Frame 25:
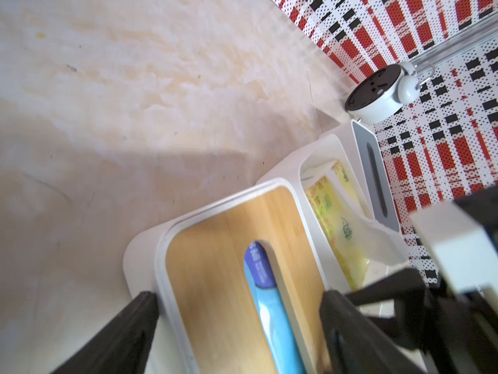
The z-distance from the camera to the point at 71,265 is 4.5 inches.
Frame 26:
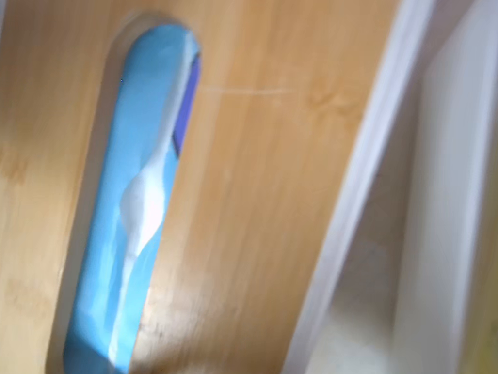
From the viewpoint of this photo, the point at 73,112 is 3.8 inches away.
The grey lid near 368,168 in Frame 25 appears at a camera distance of 13.2 inches.
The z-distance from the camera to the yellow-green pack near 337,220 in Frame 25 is 8.8 inches.
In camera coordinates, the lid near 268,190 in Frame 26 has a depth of 3.2 inches.
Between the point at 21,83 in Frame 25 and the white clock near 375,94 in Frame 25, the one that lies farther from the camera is the white clock near 375,94 in Frame 25.
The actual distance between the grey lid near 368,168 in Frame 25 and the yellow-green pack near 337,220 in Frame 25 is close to 6.2 inches.
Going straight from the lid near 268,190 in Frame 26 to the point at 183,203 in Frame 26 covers 0.9 inches.
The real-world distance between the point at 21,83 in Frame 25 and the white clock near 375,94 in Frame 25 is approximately 20.7 inches.
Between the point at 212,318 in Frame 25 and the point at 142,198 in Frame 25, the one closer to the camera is the point at 212,318 in Frame 25.
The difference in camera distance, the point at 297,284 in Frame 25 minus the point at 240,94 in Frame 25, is -3.9 inches.
